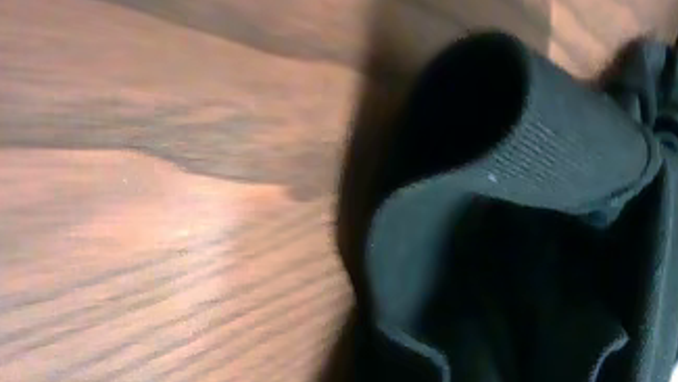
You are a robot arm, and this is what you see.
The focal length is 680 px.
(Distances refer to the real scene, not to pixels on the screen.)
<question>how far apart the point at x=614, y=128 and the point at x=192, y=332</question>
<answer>3.4 inches</answer>
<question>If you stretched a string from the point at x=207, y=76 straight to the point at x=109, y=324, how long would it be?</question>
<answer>1.3 inches</answer>
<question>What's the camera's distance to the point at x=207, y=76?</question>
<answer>3.4 inches</answer>
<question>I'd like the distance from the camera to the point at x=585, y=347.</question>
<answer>5.8 inches</answer>
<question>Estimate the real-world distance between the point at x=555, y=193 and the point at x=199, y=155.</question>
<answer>2.6 inches</answer>
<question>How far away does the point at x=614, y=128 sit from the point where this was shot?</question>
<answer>5.1 inches</answer>
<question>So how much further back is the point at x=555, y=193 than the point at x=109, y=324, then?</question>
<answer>1.4 inches</answer>
